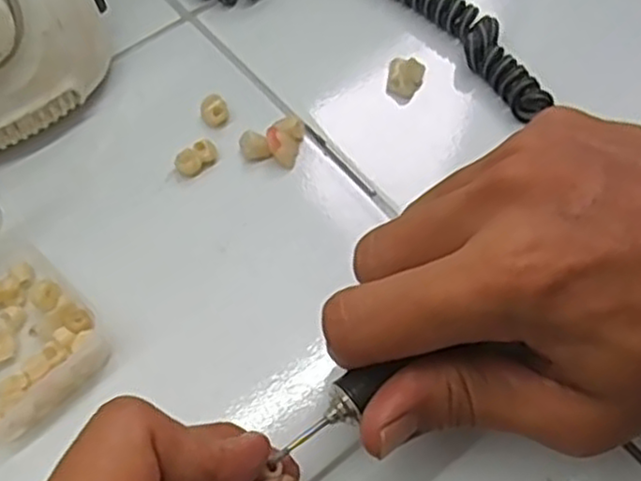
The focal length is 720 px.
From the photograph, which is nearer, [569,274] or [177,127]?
[569,274]

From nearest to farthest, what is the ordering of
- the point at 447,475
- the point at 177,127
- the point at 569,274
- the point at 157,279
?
the point at 569,274 < the point at 447,475 < the point at 157,279 < the point at 177,127

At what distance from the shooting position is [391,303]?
199mm

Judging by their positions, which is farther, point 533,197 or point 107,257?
point 107,257

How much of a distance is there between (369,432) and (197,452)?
51 millimetres

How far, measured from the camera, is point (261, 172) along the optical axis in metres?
0.293

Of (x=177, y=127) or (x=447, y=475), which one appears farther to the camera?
(x=177, y=127)

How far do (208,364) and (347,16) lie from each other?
0.179 metres

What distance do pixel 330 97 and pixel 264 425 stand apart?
0.147m

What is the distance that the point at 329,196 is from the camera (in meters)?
0.292

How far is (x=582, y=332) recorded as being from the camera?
0.617 feet

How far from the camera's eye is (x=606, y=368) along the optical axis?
189 millimetres

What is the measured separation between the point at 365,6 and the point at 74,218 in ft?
0.546

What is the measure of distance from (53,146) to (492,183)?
18.3 cm

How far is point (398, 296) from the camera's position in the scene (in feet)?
0.651

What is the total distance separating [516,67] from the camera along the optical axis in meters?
0.310

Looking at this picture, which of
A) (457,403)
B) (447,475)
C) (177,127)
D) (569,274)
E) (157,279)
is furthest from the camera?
(177,127)

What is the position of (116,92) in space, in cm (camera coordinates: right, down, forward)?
(-8.6, -6.2, 31.1)

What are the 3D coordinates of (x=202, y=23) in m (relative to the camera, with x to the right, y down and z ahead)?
(-0.053, -0.097, 0.335)

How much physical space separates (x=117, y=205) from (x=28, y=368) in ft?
0.237

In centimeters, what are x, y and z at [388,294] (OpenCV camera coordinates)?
(1.9, 1.5, 20.0)

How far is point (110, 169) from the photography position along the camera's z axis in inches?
11.54

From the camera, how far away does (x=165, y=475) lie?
0.571ft
